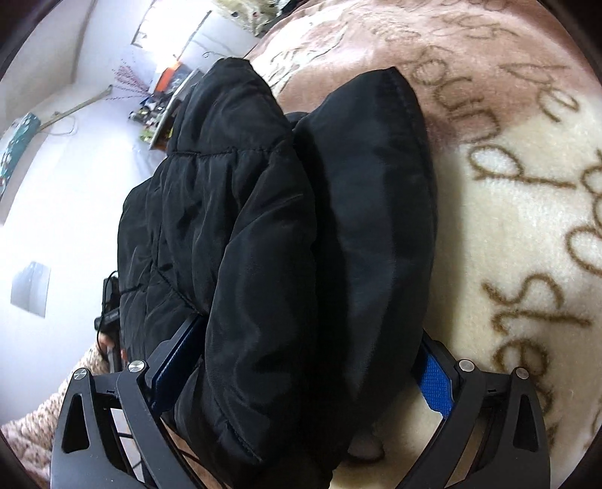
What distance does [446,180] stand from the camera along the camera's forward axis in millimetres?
90

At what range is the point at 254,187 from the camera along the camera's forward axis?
2.91 inches

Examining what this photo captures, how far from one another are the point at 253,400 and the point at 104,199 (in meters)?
2.075

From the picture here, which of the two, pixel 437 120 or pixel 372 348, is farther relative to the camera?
pixel 437 120

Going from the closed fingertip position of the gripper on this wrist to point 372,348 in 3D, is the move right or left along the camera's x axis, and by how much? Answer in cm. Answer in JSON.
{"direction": "right", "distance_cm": 2.1}

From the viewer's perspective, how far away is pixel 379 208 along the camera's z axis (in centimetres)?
7.0

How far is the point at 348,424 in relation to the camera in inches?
2.58

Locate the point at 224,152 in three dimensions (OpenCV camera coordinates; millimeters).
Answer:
(-29, -39, 82)

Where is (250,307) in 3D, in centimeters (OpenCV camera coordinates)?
(-1.4, 1.6, 6.4)

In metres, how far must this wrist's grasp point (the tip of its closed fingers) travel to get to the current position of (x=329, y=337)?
0.057

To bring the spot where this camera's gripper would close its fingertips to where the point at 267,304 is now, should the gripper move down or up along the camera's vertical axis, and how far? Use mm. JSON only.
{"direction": "up", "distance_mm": 22}

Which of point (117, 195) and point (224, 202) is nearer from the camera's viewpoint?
point (224, 202)

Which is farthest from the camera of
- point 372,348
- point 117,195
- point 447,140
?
point 117,195

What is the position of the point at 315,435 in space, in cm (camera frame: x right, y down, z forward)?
(0.6, 6.9, 6.7)

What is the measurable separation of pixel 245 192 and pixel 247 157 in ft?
0.041

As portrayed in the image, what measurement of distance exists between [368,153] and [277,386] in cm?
8.1

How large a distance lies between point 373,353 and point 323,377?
0.020m

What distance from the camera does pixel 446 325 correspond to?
0.077m

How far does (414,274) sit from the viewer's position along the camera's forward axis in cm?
6.6

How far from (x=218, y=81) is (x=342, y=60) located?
14.7 cm

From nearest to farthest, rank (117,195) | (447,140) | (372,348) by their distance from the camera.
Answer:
(372,348) → (447,140) → (117,195)

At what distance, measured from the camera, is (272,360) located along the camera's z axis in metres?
0.061

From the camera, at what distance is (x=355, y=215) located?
7.5 cm

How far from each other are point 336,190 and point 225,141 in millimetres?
48

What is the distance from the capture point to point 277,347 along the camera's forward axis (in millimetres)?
62

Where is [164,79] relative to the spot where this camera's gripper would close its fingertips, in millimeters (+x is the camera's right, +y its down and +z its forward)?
(-1107, -1450, 1126)
